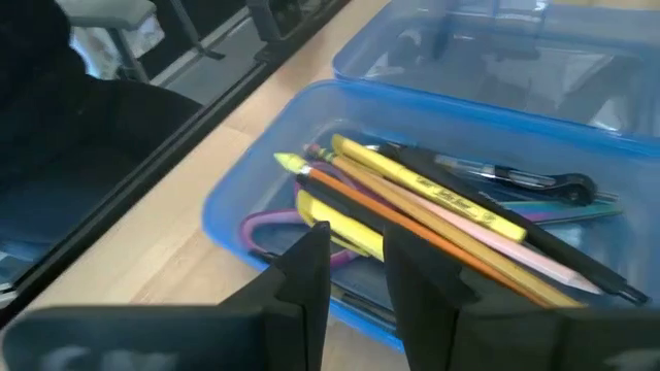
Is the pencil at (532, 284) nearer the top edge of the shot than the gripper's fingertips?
no

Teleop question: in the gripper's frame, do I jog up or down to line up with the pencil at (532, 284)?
down

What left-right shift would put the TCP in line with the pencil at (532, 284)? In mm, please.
right by 81mm

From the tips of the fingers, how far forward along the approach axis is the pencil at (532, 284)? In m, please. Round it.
about 0.03m

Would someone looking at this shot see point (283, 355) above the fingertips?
no

